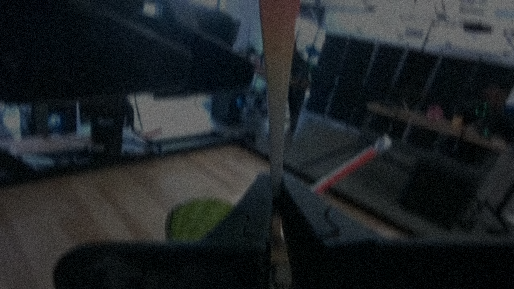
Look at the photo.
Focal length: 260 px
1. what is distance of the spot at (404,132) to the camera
2.87 m
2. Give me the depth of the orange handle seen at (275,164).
0.10 m
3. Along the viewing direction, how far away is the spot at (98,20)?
0.09 m
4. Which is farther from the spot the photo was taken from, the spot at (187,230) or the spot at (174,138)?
The spot at (174,138)
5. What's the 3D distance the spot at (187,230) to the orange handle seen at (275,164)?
0.21 m
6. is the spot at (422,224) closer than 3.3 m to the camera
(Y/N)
Y
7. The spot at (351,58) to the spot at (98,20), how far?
5.02 m
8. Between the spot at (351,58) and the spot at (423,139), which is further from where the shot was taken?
The spot at (351,58)
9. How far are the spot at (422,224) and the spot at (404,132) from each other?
1.01 m
